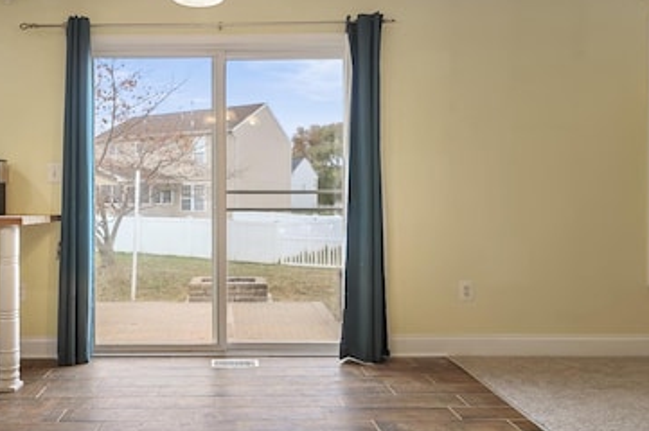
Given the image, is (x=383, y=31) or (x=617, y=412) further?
(x=383, y=31)

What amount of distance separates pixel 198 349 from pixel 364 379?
1.10 metres

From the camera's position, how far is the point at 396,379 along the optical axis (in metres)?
3.36

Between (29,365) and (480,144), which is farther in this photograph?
(480,144)

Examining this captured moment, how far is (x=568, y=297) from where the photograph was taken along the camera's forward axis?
402 cm

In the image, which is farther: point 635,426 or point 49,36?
point 49,36

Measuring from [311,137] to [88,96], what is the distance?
1.47 meters

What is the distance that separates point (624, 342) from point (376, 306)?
1635mm

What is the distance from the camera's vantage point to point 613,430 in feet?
9.18

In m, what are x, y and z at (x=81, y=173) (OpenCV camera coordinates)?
(-1.51, -0.26, 3.35)

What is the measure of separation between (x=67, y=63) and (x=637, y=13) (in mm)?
3668

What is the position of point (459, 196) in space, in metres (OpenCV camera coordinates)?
(0.85, -0.13, 3.89)

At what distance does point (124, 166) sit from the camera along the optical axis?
12.0ft

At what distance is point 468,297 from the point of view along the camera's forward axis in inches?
155

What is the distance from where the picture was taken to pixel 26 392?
2.85m

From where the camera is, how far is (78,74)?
3.34 metres

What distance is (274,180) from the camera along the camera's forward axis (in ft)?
12.4

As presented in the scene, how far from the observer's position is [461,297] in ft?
12.9

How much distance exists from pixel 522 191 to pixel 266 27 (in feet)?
6.46

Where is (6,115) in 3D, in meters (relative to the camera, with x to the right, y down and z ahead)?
(-2.06, -0.65, 3.40)

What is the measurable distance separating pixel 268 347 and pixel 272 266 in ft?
1.72
